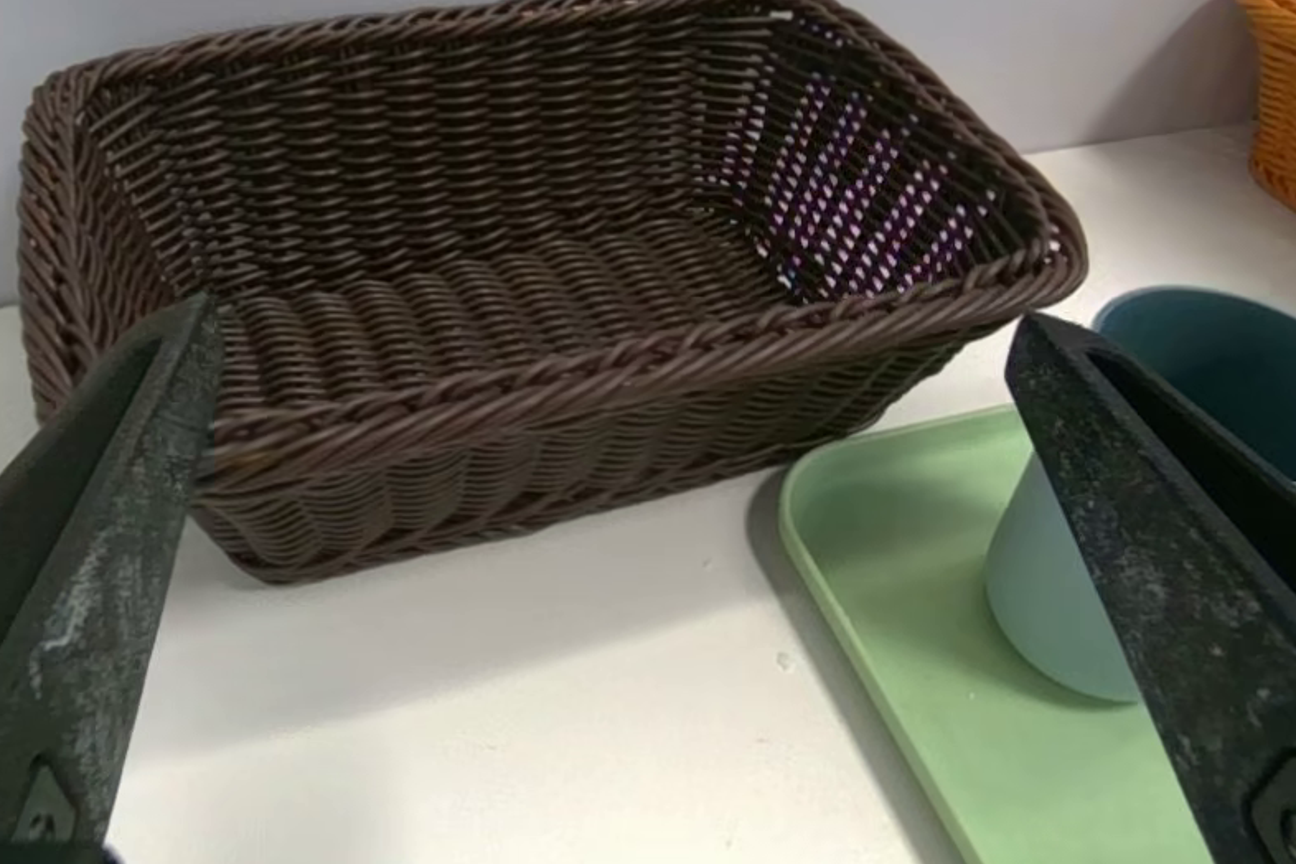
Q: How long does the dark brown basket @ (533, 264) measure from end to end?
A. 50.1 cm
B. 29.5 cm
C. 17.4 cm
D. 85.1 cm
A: B.
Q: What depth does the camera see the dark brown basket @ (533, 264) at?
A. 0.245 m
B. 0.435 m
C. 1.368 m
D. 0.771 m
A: B.
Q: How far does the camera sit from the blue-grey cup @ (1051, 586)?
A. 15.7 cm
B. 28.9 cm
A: B.
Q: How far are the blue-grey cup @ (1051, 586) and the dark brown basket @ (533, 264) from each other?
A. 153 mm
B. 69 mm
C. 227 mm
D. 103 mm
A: C.
